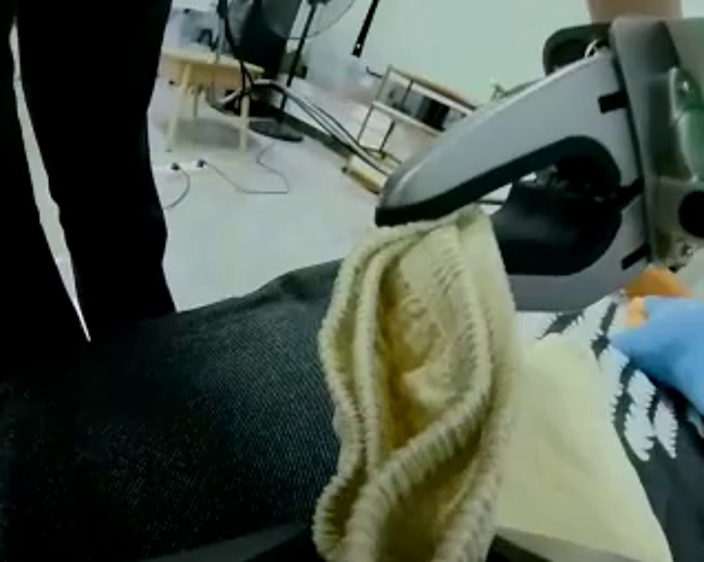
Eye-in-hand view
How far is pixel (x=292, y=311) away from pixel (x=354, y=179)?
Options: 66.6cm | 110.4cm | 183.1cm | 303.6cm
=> 183.1cm
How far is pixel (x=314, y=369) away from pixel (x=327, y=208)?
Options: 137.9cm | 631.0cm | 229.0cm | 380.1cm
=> 137.9cm
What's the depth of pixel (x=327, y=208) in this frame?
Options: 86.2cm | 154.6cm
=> 154.6cm
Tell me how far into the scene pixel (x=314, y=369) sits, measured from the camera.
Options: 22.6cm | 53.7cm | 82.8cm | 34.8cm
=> 22.6cm
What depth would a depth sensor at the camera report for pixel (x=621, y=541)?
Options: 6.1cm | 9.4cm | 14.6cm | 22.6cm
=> 14.6cm
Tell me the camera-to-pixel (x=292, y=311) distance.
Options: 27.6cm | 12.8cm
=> 27.6cm
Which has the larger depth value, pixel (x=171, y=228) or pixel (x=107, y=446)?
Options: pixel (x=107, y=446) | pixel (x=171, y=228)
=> pixel (x=171, y=228)
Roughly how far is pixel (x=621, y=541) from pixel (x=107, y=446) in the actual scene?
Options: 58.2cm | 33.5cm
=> 33.5cm
